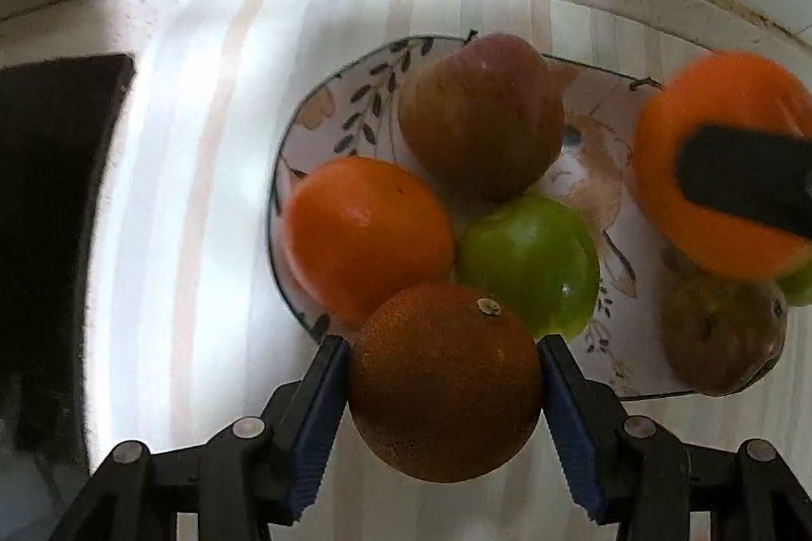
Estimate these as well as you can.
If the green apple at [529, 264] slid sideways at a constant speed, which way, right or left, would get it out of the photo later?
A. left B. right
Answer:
A.
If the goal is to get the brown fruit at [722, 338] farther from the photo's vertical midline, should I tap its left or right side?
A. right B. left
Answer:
B.
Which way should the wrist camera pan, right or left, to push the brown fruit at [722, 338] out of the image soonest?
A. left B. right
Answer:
A.
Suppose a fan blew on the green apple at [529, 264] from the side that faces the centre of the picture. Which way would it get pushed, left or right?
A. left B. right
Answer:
B.
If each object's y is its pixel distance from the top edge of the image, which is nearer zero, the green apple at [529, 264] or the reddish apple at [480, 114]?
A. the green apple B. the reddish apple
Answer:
B.
